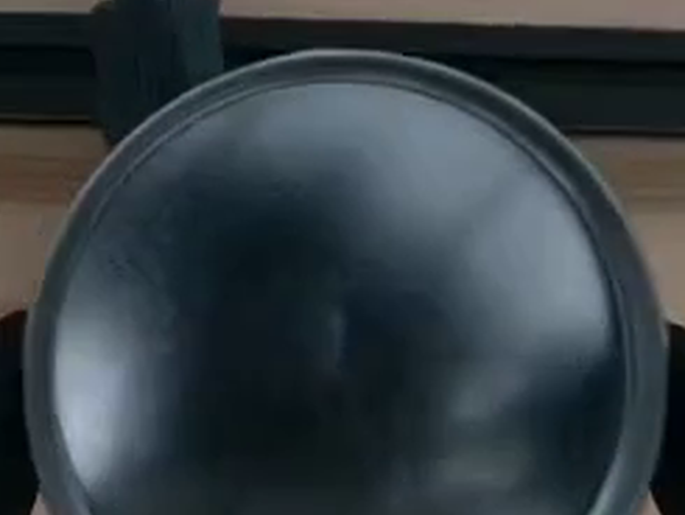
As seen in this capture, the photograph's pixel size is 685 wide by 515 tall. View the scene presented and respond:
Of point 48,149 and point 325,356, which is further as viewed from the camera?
point 48,149

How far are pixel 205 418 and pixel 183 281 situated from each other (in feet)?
0.045

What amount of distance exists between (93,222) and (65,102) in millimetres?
86

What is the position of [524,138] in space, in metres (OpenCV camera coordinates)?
(0.019, -0.012, 0.095)

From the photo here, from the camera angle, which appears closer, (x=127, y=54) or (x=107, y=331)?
(x=107, y=331)

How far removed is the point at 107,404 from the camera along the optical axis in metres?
0.088

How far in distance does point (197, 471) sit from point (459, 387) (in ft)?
0.090

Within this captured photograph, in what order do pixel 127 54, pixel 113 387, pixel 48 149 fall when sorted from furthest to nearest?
1. pixel 48 149
2. pixel 127 54
3. pixel 113 387

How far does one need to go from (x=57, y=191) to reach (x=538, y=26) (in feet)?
0.337

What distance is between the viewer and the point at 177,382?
90 mm

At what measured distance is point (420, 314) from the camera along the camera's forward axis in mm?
93

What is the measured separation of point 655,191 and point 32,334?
0.149 meters

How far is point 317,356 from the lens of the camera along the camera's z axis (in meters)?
0.092

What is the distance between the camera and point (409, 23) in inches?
6.98

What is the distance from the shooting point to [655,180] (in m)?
0.199

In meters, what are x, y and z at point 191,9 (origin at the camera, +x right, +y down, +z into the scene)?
(-0.028, -0.045, 0.161)

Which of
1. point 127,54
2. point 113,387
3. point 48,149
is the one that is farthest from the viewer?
point 48,149

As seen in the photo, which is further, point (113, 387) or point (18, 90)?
point (18, 90)

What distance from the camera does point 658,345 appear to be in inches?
3.67

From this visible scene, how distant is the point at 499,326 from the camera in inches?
3.67

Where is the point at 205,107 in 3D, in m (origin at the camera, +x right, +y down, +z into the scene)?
(-0.014, -0.015, 0.092)

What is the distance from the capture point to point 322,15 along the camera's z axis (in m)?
0.176

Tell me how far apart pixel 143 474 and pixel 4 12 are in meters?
0.111
